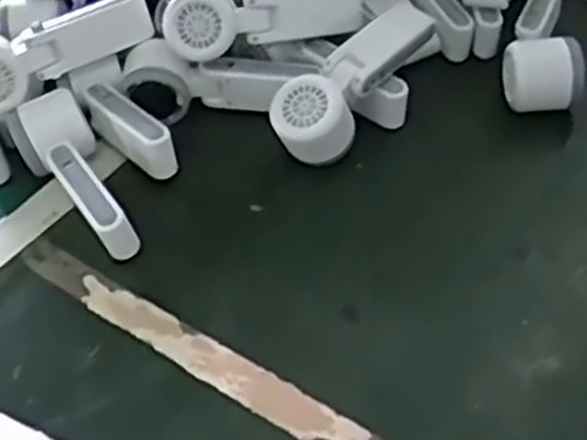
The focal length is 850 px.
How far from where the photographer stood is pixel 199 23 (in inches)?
26.20

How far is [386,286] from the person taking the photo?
0.597 meters

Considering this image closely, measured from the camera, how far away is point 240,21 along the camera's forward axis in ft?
2.231

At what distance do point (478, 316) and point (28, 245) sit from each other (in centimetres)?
32.8

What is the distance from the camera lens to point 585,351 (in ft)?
1.788

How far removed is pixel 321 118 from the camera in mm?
635

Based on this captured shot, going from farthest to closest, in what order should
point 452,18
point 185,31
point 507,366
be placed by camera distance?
1. point 452,18
2. point 185,31
3. point 507,366

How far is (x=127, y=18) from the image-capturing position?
27.47 inches

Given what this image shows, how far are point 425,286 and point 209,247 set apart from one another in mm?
158

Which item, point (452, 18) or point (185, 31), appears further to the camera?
point (452, 18)

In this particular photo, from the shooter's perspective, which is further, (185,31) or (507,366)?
(185,31)

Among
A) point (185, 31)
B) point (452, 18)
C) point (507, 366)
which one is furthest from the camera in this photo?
point (452, 18)

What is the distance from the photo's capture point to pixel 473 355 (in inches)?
22.47

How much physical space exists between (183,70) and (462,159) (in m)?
0.240

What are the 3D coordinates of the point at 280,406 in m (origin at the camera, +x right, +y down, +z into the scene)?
(-0.008, 0.116, 0.545)

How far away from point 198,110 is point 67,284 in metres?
0.196

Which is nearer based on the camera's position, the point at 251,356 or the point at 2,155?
the point at 251,356

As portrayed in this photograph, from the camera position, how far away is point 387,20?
696 mm

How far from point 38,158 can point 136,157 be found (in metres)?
0.076

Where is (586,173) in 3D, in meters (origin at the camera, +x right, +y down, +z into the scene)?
(0.235, -0.038, 0.683)

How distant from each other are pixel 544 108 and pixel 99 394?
0.409m

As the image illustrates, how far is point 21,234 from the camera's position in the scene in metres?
0.650

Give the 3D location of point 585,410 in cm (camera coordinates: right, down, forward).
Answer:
(17.6, 11.4, 52.4)
